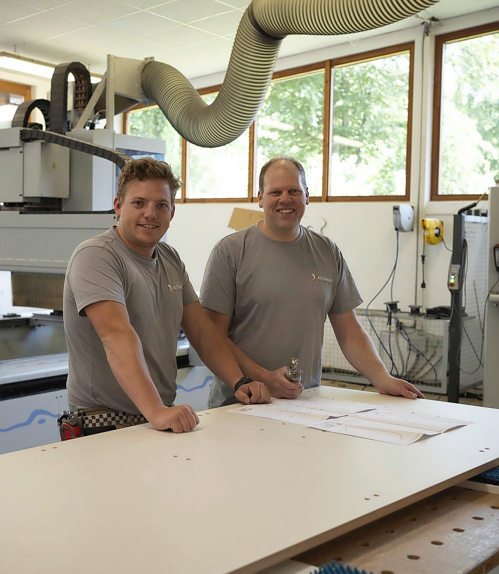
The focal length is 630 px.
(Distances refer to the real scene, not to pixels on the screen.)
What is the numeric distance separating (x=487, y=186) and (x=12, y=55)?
191 inches

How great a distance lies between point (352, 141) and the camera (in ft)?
19.4

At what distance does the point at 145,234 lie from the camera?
5.52 feet

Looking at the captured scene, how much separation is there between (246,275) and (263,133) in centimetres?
489

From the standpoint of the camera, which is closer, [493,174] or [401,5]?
[401,5]

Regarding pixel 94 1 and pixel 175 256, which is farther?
pixel 94 1

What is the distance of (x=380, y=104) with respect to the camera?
571 centimetres

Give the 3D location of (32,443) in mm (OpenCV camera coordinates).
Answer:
(-888, 640, 2572)

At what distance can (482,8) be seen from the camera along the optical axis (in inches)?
194

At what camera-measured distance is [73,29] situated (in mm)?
5703

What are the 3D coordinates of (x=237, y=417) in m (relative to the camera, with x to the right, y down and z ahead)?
(-0.03, 0.35, 1.67)

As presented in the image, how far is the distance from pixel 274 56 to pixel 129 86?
2.79 feet

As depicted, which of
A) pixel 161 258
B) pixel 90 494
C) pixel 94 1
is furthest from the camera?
pixel 94 1

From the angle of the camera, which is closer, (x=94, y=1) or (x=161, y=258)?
(x=161, y=258)

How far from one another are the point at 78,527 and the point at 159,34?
5.52 metres

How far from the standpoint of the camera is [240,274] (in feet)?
6.67

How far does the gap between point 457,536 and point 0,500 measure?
77cm

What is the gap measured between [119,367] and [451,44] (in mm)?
4805

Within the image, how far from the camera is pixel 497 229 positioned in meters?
4.12

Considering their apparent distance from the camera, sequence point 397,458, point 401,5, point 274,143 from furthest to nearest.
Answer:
point 274,143 → point 401,5 → point 397,458

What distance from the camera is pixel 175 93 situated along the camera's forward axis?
11.6 ft

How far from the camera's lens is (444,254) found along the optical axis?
5316 millimetres

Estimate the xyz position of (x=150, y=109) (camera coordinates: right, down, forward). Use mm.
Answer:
(-1195, -2141, 7582)
